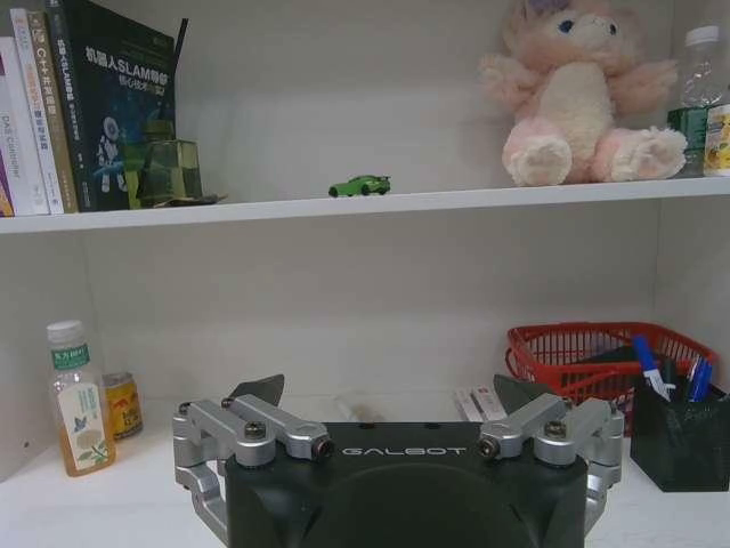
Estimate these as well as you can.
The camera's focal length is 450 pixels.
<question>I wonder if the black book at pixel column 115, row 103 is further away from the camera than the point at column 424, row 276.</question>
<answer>No</answer>
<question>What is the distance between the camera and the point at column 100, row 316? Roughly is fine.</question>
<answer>About 79 cm</answer>
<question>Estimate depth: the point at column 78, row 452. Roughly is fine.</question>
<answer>About 59 cm</answer>
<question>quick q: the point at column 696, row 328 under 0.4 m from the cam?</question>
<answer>No</answer>
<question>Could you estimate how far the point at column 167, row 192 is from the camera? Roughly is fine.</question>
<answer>About 62 cm</answer>
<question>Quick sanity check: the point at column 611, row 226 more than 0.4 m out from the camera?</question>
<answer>Yes</answer>
